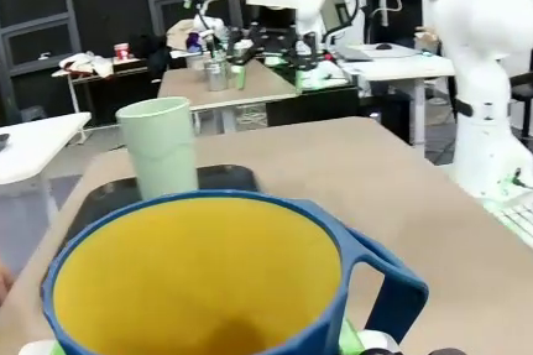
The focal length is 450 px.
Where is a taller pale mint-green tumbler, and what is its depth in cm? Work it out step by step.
Location: (155, 125)
Edge pixels: (129, 153), (193, 141)
Size in pixels = sqrt((193 - 129)^2 + (153 - 141)^2) = 65 px
Real size: about 7.5 cm
Distance from the camera = focal length * real size / size in pixels = 450 * 7.5 / 65 = 51.9 cm
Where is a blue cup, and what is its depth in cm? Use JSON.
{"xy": [194, 304], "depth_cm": 14.0}
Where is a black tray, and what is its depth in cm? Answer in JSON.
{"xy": [229, 175], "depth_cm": 70.3}
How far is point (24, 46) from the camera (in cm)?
454.2
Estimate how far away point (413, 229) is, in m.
0.481
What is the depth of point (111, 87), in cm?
430.9
